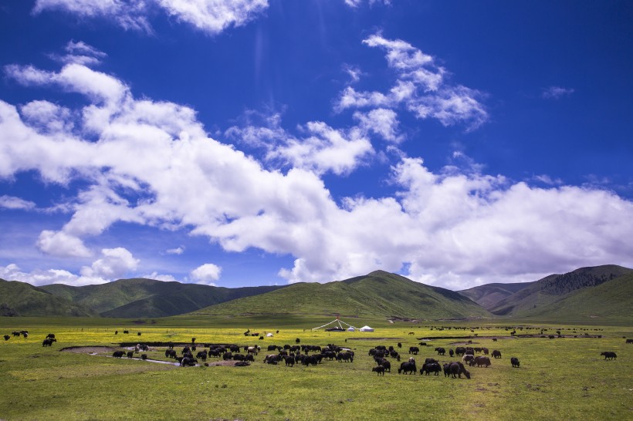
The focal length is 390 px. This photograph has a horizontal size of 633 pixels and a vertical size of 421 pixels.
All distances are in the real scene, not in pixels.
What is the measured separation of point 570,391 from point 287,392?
19.9m

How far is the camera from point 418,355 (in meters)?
55.2

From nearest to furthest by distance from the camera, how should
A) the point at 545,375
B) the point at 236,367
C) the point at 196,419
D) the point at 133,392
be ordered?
the point at 196,419
the point at 133,392
the point at 545,375
the point at 236,367

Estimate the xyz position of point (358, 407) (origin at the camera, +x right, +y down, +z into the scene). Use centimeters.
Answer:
(252, 1181, 2342)

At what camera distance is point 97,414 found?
21750 mm

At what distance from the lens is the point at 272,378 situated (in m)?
34.1

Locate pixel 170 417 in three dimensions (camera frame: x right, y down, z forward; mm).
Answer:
(-7961, 11339, 21406)

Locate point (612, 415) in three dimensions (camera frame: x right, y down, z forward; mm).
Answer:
(16066, 11123, 21234)

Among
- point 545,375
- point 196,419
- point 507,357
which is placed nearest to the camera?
point 196,419

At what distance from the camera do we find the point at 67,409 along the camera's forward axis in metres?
22.7

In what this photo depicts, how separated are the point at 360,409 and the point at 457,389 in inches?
387

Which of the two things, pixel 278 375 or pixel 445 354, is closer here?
pixel 278 375

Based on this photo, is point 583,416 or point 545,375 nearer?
point 583,416

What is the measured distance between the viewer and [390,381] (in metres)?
32.5

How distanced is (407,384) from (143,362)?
31447 millimetres

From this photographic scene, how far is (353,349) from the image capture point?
203 feet

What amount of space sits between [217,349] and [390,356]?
23.0m

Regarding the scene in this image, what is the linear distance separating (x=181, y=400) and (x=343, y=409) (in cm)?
1066

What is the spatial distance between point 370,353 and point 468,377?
60.1 feet

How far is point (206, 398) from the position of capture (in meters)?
25.9

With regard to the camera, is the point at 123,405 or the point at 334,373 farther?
the point at 334,373

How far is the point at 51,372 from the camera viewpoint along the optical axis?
35.2m

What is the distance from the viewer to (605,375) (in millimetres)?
34250
